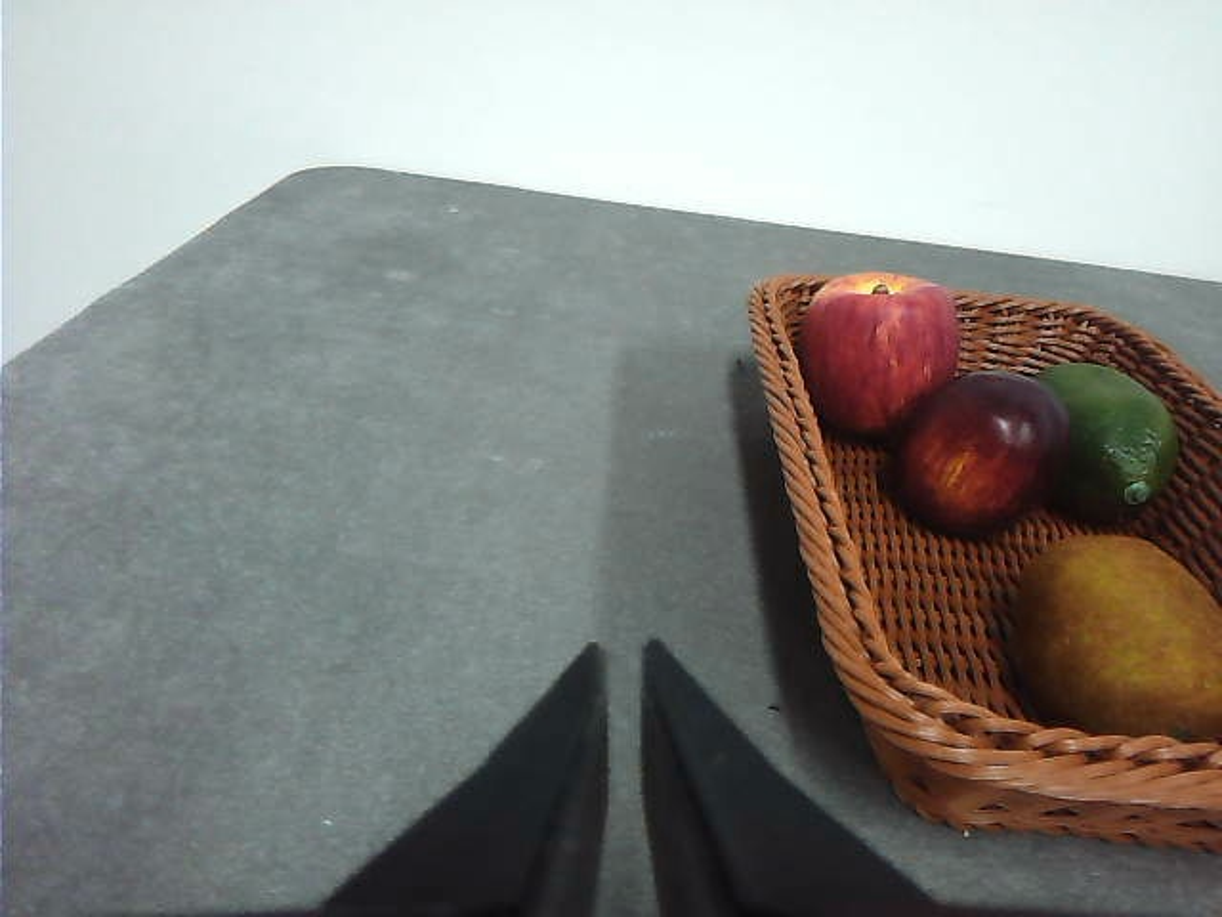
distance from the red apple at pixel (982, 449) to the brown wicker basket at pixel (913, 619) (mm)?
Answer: ~68 millimeters
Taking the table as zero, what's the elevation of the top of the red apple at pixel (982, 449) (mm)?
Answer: ~71 millimeters
